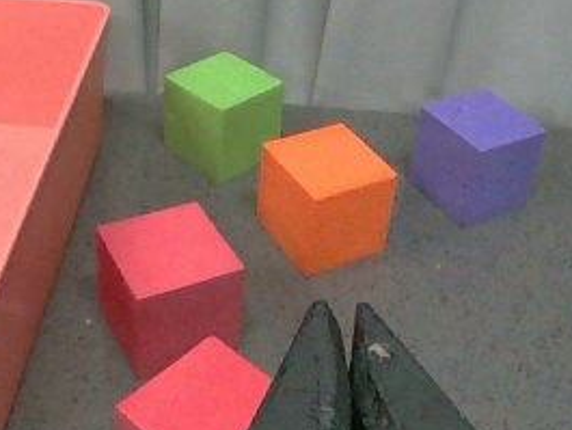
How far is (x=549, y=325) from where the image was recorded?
518 mm

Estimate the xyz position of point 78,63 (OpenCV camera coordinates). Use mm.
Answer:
(-148, -108, 607)

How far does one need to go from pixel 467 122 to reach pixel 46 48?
0.297 metres

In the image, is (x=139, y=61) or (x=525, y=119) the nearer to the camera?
(x=525, y=119)

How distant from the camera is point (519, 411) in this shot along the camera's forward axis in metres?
0.462

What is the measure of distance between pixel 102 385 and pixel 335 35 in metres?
0.330

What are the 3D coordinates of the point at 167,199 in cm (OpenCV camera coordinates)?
(-8.1, -1.1, 58.4)

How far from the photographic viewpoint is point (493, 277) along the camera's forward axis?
0.548 m

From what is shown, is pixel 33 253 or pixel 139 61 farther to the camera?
pixel 139 61

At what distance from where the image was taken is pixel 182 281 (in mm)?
427

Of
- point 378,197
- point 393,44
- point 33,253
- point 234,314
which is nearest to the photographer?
point 33,253

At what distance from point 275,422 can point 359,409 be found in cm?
1.1

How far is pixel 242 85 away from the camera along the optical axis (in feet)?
1.944

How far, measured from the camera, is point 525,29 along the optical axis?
0.656m

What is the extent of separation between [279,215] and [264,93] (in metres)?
0.098

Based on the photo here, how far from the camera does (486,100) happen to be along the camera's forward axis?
0.598 meters

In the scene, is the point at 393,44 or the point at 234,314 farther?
the point at 393,44

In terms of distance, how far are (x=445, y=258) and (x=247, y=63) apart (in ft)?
0.649

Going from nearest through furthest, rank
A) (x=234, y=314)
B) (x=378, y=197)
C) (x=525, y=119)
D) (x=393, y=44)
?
(x=234, y=314) → (x=378, y=197) → (x=525, y=119) → (x=393, y=44)

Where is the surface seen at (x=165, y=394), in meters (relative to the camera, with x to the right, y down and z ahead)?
(-0.052, 0.076, 0.370)

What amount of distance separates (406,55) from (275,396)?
1.987 ft

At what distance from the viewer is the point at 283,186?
524mm

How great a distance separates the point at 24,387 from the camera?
0.443 metres
